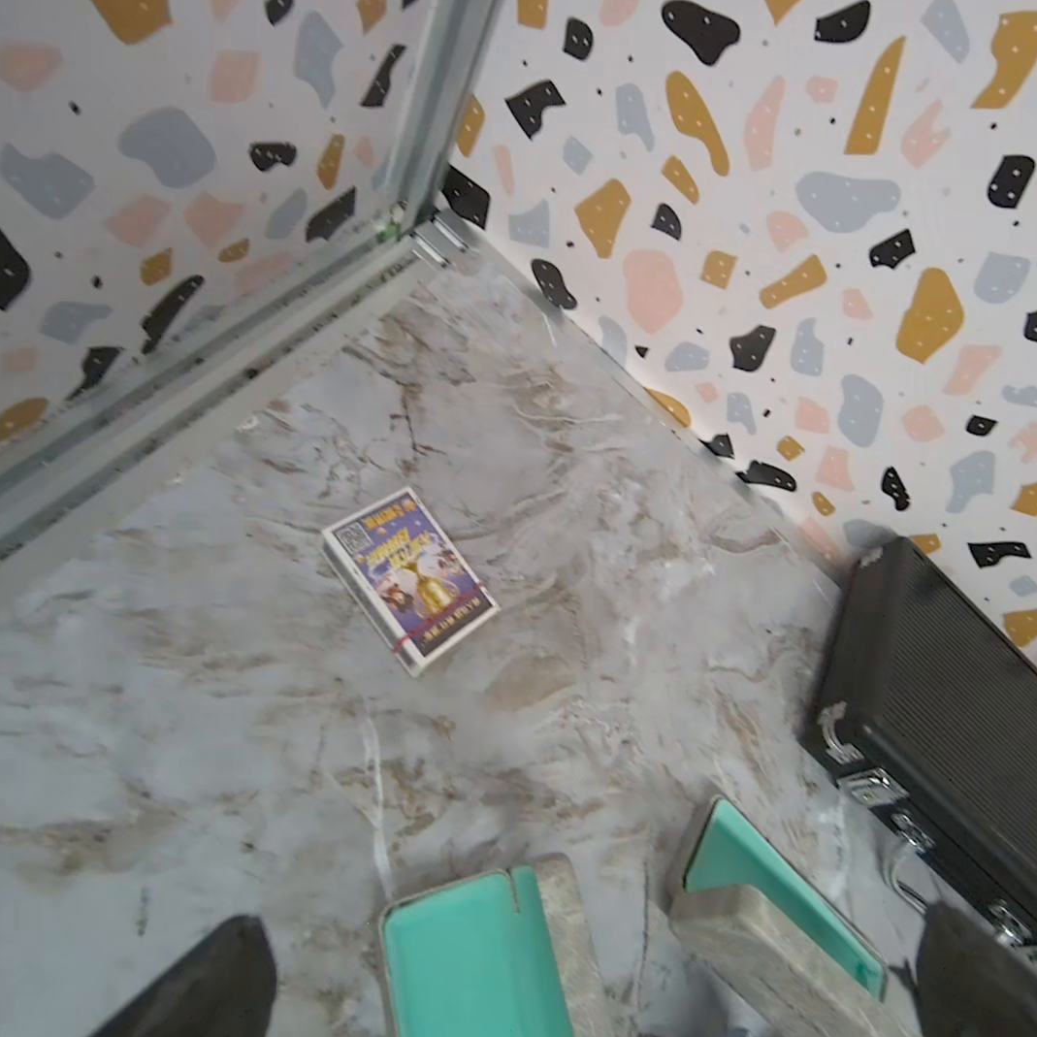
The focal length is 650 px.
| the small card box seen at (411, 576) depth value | 0.36 metres. |
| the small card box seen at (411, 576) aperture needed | 0.06 metres. |
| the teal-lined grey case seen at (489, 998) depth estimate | 0.31 metres. |
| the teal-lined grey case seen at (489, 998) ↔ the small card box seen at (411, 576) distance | 0.20 metres. |
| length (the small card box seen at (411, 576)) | 0.09 metres. |
